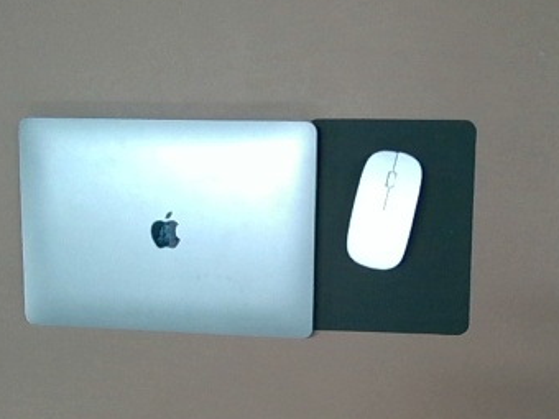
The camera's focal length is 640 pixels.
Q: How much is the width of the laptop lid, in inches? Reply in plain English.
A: Best guess: 8.2 in.
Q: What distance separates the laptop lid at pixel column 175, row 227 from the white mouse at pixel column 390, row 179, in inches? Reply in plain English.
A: About 8.6 in.
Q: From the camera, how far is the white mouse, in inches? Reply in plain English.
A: Estimated at 24.1 in.
